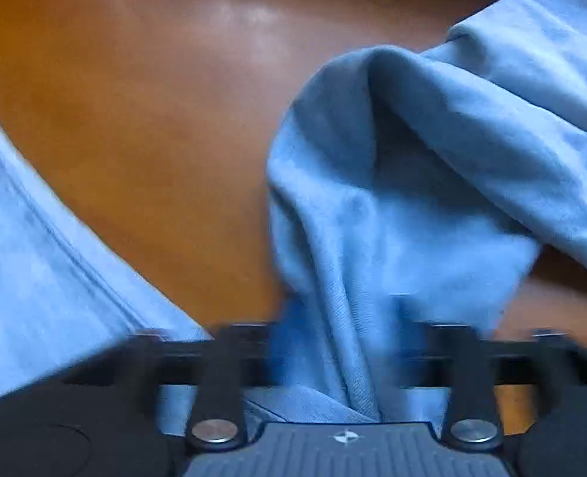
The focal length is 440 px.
The distance between the lens and the spot at (167, 82) is 233 mm.
Of the spot at (18, 229) and the spot at (325, 131), the one farther from the camera is the spot at (18, 229).
Taking depth into account, the spot at (18, 229) and the spot at (325, 131) are 173 mm apart.
The range from the camera to the spot at (254, 287) is 183 mm.
Relative to the camera, the spot at (39, 55) sits at a depth of 268 mm.
Between the spot at (16, 35) and the spot at (306, 6), the one more in the foreground is the spot at (306, 6).
The spot at (16, 35) and the spot at (39, 55) are 59 mm apart.
